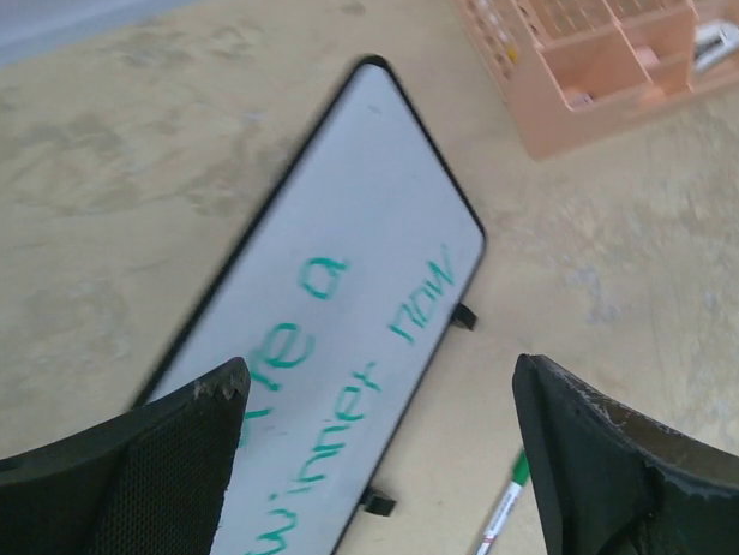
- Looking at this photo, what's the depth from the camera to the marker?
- 15.8 inches
